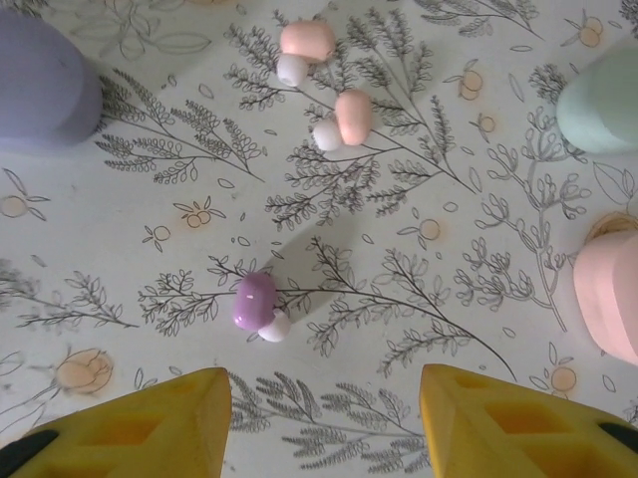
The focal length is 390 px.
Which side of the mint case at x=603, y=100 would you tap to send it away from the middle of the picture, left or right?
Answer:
Left.
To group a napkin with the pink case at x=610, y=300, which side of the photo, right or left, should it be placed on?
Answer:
Right.
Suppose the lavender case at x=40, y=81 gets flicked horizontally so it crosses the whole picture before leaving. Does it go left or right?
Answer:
Right.
